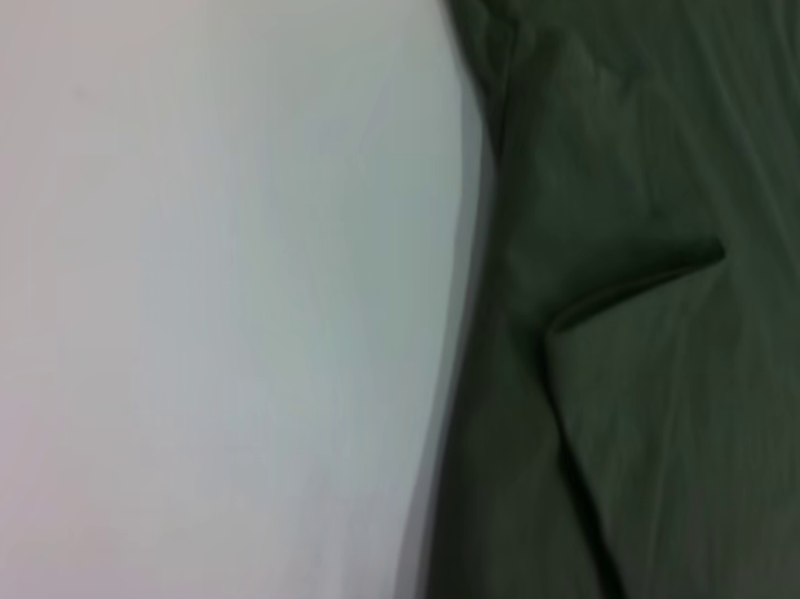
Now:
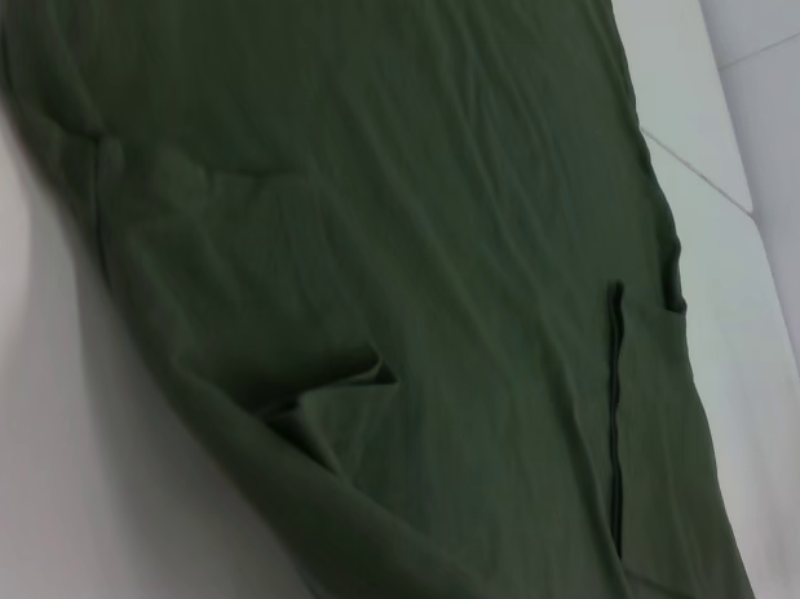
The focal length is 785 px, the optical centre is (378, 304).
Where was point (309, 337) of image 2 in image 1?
[658, 235]
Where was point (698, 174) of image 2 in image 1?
out of view
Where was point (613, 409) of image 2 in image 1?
out of view
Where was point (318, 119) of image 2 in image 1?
[674, 36]
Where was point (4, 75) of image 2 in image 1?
out of view
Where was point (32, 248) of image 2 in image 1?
[460, 113]
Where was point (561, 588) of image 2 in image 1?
out of view
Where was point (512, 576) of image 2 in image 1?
out of view
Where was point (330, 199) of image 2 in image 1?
[680, 112]
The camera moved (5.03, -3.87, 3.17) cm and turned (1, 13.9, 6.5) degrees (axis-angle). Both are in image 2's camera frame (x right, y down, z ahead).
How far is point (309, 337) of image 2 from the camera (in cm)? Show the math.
In image 1: (658, 235)
Lens distortion: small
Corrected for the turn = (658, 235) rotated by (-1, -13.9, -6.5) degrees = (449, 233)
Parallax in x = 449 − 309 = 140 px
Pixels from centre = 449 − 378 = 71 px
Depth = (focal length × move right − pixels from centre × move ahead) / parallax = (785 × 5.03 − 71 × 3.17) / 140 = (3948.55 − 225.07) / 140 = 3723.48 / 140 = 26.6 cm
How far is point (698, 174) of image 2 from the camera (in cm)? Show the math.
In image 1: out of view, so can't triangulate
Depth ≈ 74.3 cm
